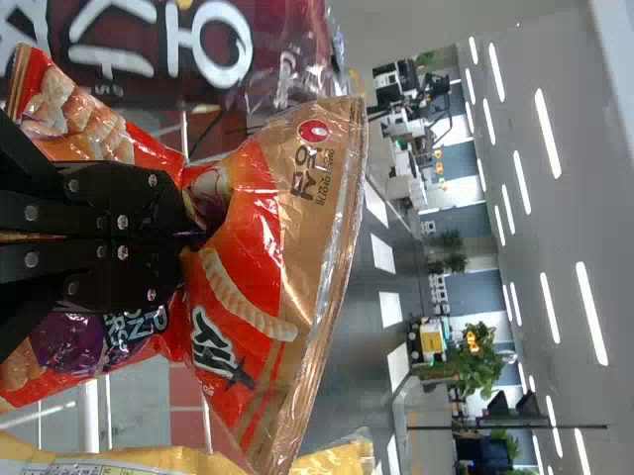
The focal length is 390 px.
Farther one, the surface at [250, 208] or the surface at [268, 58]? Tell me briefly. Answer: The surface at [268, 58] is deeper.
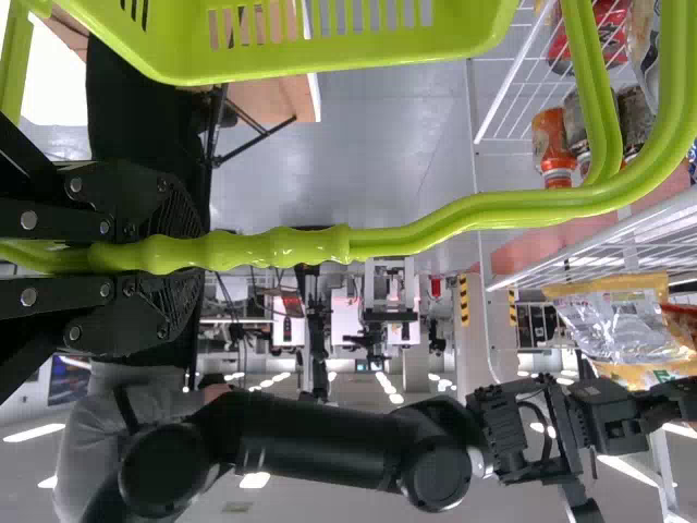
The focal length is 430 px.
Farther one, the green basket @ [359, 59] or the surface at [509, 197]? Tell me briefly. Answer: The green basket @ [359, 59] is deeper.
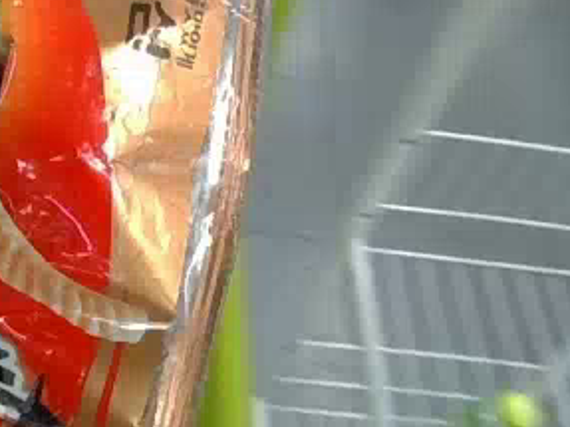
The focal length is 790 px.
Farther one, the surface at [140, 151] or the surface at [336, 130]? Tell me briefly. Answer: The surface at [336, 130] is deeper.
